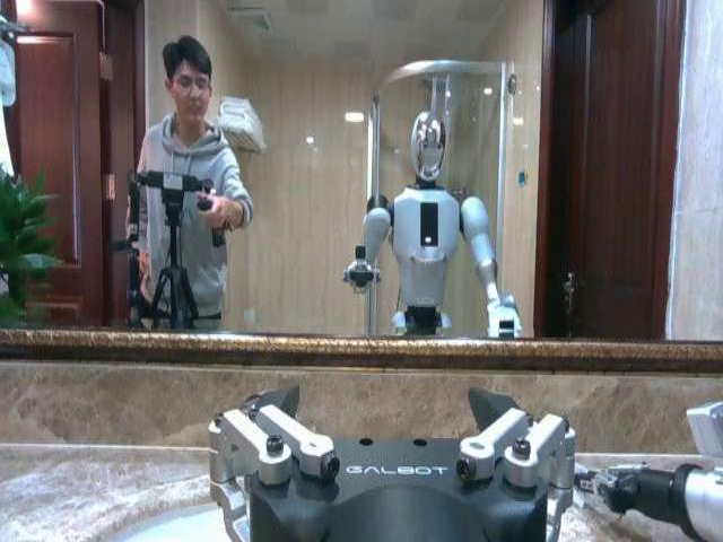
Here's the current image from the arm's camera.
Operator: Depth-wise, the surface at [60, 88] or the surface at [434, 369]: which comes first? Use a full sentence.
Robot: The surface at [60, 88] and the surface at [434, 369] differ in depth, and the closer of them is the surface at [434, 369].
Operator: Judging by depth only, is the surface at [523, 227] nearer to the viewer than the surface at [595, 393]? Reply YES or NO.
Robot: NO
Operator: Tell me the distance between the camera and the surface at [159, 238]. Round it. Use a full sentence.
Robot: Along the camera's viewing axis, the surface at [159, 238] is 90cm out.
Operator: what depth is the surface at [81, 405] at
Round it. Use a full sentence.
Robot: Looking through the camera, the surface at [81, 405] is about 48cm away.
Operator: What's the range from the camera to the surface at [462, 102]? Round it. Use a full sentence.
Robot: The distance between the camera and the surface at [462, 102] comes out to 253cm.
